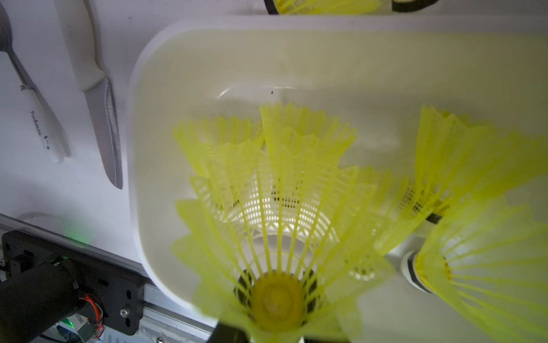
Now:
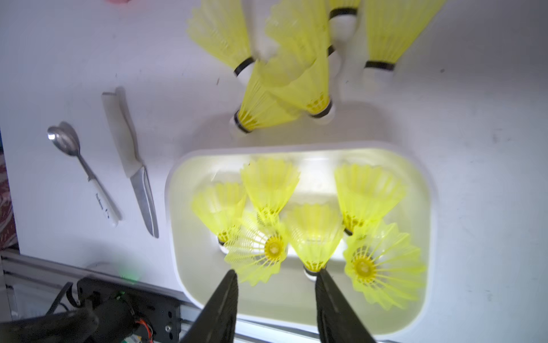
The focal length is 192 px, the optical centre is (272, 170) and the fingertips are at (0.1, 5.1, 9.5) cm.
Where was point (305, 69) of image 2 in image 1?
out of view
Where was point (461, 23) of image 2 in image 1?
out of view
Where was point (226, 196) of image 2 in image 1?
[230, 134]
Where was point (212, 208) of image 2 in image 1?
[207, 145]
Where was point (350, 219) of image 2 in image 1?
[427, 194]
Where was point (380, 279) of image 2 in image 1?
[471, 293]
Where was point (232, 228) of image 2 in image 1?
[235, 183]
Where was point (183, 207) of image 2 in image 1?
[160, 134]
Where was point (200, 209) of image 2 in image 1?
[189, 142]
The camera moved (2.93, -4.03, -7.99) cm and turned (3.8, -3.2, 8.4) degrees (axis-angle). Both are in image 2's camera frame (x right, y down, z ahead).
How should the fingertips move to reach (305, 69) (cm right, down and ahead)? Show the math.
Match in image 1: out of view, so can't triangulate
Depth by eye ≈ 17.3 cm
Right of the camera ≈ 3.0 cm
Down from the camera ≈ -8.5 cm
From the fingertips = (right, down, depth) - fingertips = (3.0, -8.5, 17.3) - (0.1, 5.1, 9.5) = (2.9, -13.6, 7.8) cm
Between the fingers? no
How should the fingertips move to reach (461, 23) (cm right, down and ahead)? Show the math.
Match in image 1: out of view, so can't triangulate
Depth by eye ≈ 17.7 cm
Right of the camera ≈ 17.4 cm
Down from the camera ≈ -12.6 cm
From the fingertips = (right, down, depth) - fingertips = (17.4, -12.6, 17.7) - (0.1, 5.1, 9.5) = (17.3, -17.7, 8.2) cm
Between the fingers? no
